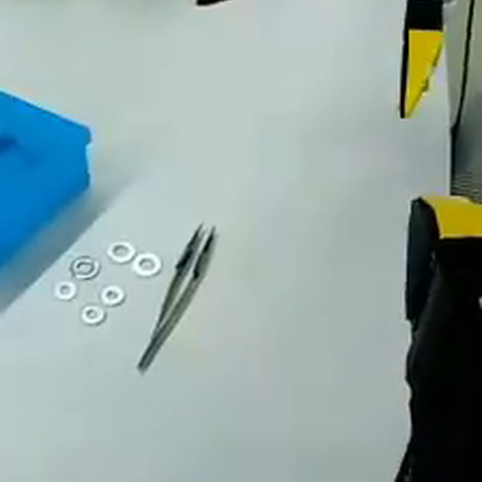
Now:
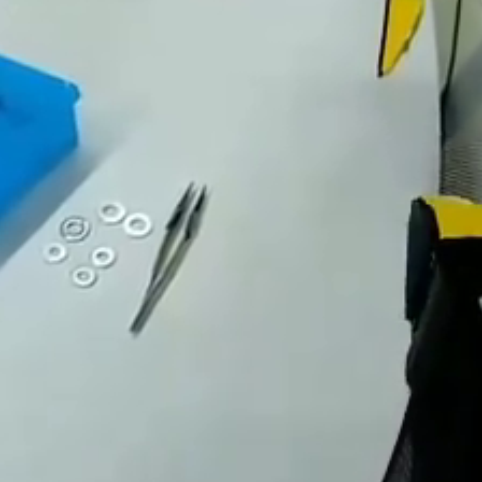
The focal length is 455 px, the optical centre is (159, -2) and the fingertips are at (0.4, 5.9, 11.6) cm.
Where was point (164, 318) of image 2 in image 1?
[172, 354]
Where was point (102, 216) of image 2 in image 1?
[112, 256]
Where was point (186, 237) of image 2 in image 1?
[194, 277]
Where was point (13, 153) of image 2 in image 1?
[25, 193]
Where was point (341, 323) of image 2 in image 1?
[345, 359]
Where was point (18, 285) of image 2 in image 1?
[28, 321]
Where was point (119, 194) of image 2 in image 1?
[129, 235]
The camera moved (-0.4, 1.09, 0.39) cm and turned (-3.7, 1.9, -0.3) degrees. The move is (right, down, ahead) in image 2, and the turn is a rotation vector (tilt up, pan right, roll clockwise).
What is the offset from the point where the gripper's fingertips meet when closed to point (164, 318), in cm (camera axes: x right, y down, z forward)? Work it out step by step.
In image 1: (172, 354)
Lens distortion: too large to triangulate
Depth by eye ≈ 20.9 cm
Right of the camera ≈ 0.3 cm
Down from the camera ≈ 18.0 cm
Offset = (right, down, depth) - fingertips = (0.3, 18.0, 20.9) - (0.4, 5.9, 11.6) = (-0.1, 12.1, 9.3) cm
Between the fingers? no
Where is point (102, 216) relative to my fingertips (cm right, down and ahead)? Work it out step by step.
In image 1: (112, 256)
Lens distortion: too large to triangulate
Depth by eye ≈ 27.9 cm
Right of the camera ≈ -3.8 cm
Down from the camera ≈ 14.6 cm
Offset = (right, down, depth) - fingertips = (-3.8, 14.6, 27.9) - (0.4, 5.9, 11.6) = (-4.2, 8.7, 16.3) cm
Between the fingers? no
